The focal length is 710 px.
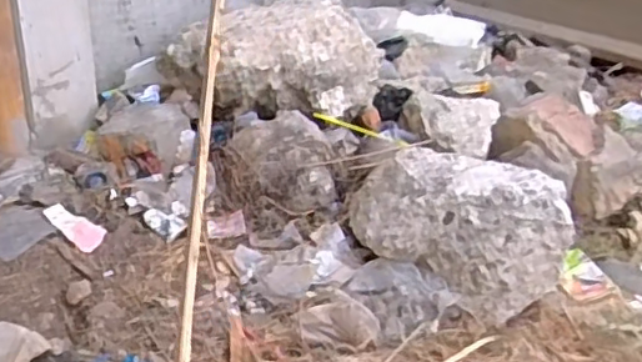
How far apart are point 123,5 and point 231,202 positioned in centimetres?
57.0

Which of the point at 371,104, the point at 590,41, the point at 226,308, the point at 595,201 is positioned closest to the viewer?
the point at 226,308

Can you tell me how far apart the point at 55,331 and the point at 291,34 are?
785 millimetres

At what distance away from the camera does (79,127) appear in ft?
5.154

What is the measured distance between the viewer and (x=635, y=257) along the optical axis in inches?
55.01

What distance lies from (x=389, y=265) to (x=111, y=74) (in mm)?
825

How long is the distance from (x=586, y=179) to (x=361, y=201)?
408mm

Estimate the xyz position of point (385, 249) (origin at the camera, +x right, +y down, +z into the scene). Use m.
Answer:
(0.103, 0.116, 1.257)

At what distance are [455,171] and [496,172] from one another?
0.063 meters

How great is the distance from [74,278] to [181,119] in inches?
18.28

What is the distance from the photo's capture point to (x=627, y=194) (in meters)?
1.449

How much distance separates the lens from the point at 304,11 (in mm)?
1556

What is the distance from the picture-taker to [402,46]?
1.875 meters

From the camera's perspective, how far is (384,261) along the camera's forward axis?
4.205 feet

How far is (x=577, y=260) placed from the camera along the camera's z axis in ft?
4.509

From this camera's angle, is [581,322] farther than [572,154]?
No

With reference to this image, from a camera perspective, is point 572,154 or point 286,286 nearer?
point 286,286

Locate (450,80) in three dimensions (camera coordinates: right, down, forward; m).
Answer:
(0.300, -0.244, 1.800)

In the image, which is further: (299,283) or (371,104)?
(371,104)

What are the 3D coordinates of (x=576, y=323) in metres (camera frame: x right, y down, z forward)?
(0.409, 0.235, 1.274)

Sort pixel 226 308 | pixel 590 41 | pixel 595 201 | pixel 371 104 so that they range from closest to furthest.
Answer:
1. pixel 226 308
2. pixel 595 201
3. pixel 371 104
4. pixel 590 41

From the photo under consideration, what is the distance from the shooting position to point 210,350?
1.119 metres

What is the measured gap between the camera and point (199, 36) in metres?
1.529
